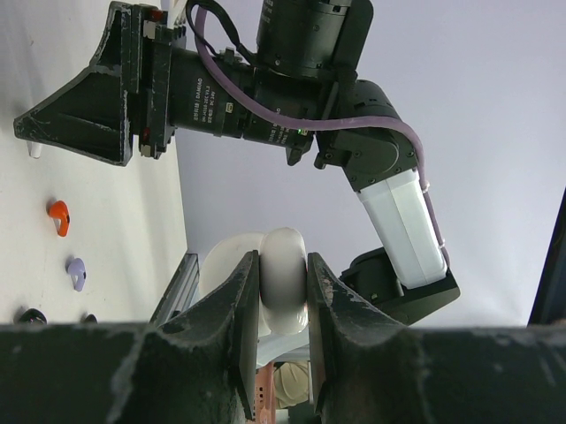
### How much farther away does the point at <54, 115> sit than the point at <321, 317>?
5.8 in

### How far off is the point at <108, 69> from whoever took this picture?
8.3 in

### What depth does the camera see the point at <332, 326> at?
2.9 in

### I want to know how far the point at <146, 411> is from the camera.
1.2 in

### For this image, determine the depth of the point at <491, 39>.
28.0 in

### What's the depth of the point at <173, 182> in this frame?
26.3 in

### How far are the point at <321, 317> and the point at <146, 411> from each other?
2.3 in

